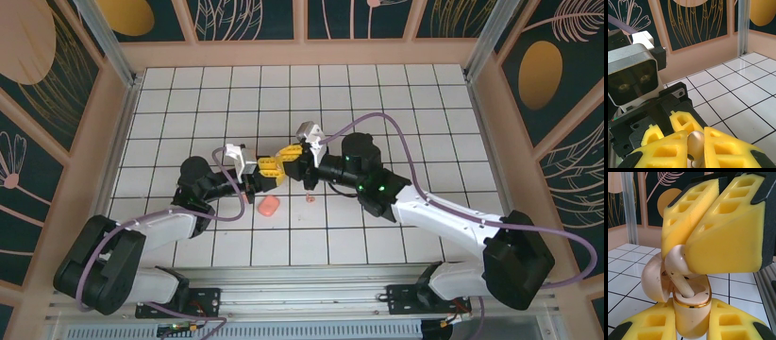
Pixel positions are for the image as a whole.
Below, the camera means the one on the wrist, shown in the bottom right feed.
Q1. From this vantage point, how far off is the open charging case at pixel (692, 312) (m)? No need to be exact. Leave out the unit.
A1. 0.07

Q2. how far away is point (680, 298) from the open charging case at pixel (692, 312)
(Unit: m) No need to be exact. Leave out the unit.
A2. 0.01

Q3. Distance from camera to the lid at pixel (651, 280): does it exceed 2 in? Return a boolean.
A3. True

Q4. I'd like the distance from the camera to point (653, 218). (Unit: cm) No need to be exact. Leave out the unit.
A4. 79

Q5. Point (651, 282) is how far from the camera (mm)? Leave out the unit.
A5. 67

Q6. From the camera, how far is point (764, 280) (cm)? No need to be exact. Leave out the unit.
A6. 54

